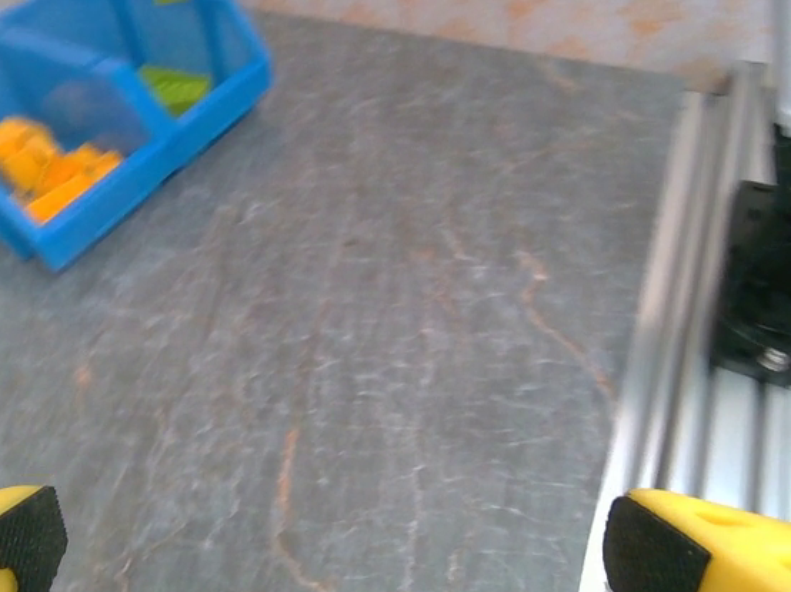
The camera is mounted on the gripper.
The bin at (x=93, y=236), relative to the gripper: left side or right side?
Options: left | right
left

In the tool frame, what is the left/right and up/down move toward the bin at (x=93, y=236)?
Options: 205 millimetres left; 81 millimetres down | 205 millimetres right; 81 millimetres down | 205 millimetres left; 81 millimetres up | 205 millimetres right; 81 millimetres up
205 millimetres left; 81 millimetres down

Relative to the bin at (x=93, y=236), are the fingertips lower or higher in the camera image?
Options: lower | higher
lower

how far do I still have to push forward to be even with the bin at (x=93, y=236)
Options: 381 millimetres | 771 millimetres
381 millimetres

